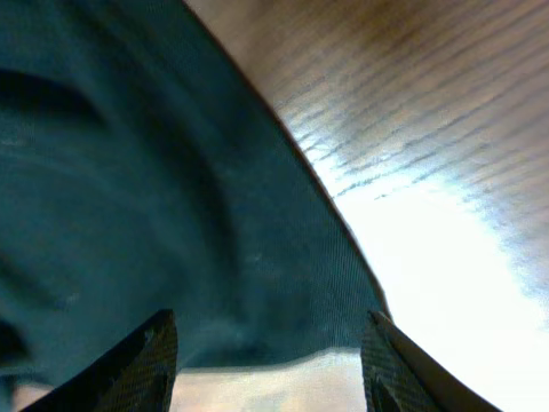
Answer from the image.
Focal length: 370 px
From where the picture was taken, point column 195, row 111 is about 0.116 meters away.
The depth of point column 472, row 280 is 0.129 meters.
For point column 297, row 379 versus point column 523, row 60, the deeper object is point column 297, row 379.
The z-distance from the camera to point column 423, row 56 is 0.096 meters.
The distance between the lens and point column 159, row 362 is 0.089 meters.
